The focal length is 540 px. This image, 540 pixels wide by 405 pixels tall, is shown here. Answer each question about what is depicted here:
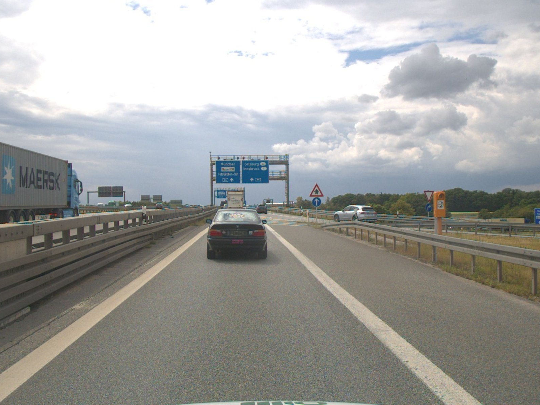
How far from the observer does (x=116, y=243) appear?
1303cm

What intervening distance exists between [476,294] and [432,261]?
18.8ft

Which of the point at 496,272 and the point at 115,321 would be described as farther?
the point at 496,272

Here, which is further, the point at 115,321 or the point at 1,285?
the point at 115,321

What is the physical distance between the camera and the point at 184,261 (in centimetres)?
1409

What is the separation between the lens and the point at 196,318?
23.8 ft

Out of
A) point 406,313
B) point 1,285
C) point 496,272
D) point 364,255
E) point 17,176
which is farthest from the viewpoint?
point 17,176

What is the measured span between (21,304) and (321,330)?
388 centimetres

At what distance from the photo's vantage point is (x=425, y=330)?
6.57 metres

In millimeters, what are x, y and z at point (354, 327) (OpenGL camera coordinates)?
(1052, -1475, -6810)

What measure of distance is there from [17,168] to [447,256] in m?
20.1

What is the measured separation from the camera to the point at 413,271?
12.7 meters

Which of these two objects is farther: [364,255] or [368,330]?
[364,255]

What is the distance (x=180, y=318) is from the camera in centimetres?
736

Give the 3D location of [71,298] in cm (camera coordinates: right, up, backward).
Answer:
(-315, -145, -858)

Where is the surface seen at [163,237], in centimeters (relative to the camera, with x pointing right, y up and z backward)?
(-463, -146, -2360)

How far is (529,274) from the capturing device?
12.4 m

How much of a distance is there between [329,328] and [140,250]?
1168 centimetres

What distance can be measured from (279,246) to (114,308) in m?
11.9

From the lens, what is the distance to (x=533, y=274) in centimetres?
1231

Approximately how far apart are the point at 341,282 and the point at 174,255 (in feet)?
21.3

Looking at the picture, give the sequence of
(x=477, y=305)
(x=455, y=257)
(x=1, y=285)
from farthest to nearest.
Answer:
(x=455, y=257), (x=477, y=305), (x=1, y=285)

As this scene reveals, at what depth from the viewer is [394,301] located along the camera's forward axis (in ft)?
28.3
